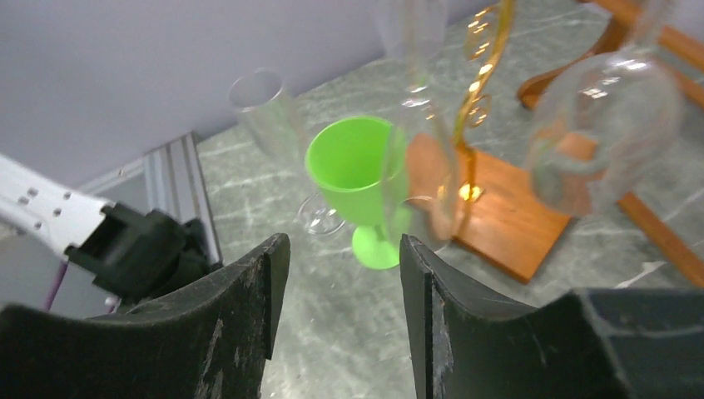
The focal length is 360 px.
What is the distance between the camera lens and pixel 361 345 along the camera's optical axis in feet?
1.236

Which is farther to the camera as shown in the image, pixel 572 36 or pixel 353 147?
pixel 572 36

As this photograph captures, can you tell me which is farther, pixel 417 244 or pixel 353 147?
pixel 353 147

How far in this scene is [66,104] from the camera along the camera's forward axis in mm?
526

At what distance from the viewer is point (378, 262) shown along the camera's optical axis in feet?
1.383

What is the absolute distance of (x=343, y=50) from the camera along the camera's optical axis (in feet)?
2.073

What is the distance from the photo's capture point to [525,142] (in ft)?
1.556

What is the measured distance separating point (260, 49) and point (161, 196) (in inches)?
10.98

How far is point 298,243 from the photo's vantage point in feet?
1.522

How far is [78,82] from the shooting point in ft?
1.687

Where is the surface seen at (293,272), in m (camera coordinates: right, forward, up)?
(-0.071, 0.443, -0.089)

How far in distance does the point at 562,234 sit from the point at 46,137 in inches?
28.50

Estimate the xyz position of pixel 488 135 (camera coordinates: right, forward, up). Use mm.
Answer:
(189, 495, 89)

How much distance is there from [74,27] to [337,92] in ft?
1.210

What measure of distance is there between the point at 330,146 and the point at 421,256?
0.712 feet

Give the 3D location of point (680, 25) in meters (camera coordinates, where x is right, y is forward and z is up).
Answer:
(0.405, 0.433, 0.214)

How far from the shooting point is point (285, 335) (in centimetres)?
40.0

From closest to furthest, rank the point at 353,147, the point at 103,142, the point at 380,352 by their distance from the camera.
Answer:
1. the point at 353,147
2. the point at 380,352
3. the point at 103,142

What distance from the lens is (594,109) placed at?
0.597 ft

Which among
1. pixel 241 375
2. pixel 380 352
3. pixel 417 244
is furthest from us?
pixel 380 352

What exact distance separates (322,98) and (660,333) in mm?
618

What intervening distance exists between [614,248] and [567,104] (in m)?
0.265
